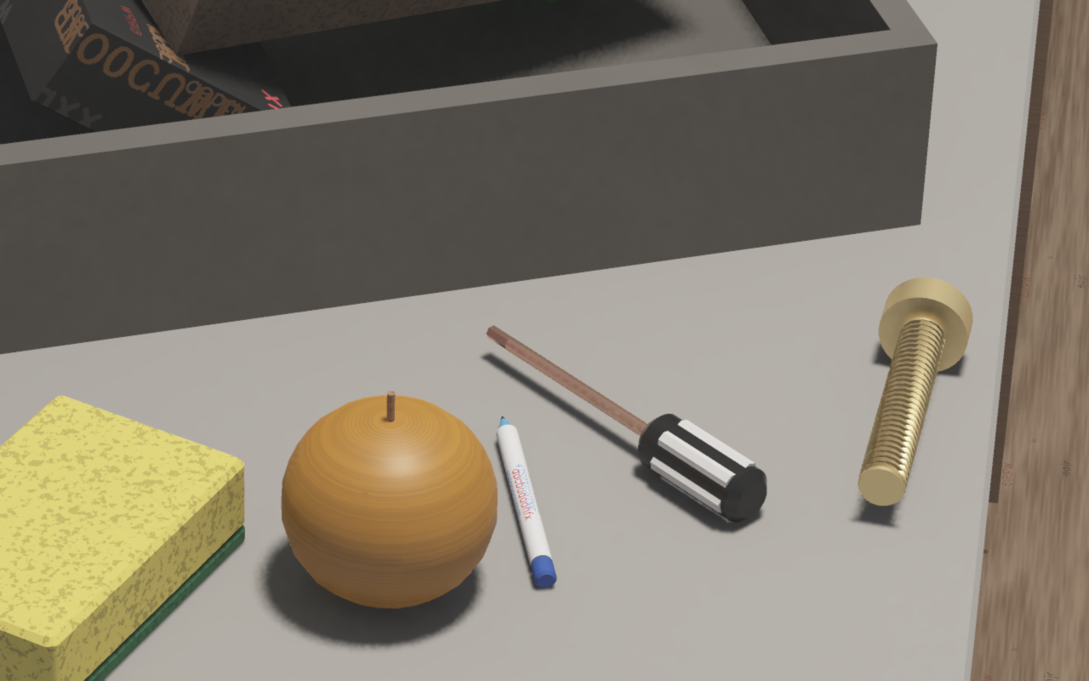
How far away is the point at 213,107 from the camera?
5.024 ft

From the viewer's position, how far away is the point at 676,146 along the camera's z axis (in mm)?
1517

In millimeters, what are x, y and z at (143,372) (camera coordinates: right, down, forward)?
(-135, 11, 1477)

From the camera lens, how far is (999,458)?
278.3cm

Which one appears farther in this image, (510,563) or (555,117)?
(555,117)

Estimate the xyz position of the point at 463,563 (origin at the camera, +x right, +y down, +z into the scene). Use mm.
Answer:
(-25, 69, 1353)

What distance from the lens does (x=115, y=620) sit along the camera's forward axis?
1335mm

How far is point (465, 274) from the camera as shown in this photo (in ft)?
4.990

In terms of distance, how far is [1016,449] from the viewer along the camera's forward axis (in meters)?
2.852

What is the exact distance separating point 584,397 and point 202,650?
0.173 m

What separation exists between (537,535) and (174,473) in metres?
0.117

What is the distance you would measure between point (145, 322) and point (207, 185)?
0.056m

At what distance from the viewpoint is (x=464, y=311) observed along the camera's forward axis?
1513 millimetres

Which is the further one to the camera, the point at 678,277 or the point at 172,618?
the point at 678,277

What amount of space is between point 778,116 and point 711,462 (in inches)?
6.45

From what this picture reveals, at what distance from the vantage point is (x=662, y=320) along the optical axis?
1.512m

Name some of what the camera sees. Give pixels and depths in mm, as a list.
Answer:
- screwdriver (669, 446): 1420 mm
- bolt (916, 352): 1461 mm

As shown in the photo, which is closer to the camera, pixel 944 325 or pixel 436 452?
pixel 436 452
